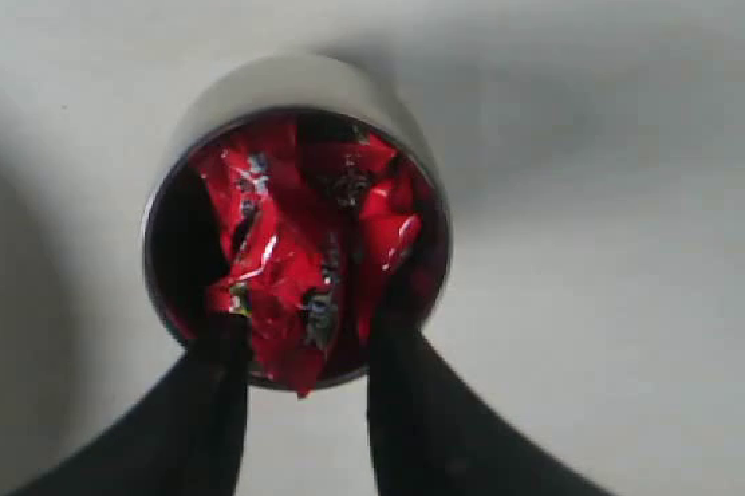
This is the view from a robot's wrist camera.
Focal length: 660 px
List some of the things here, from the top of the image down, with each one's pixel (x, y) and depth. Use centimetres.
red candy wrapper: [312, 232], 14.1 cm
metal bowl: [180, 235], 14.8 cm

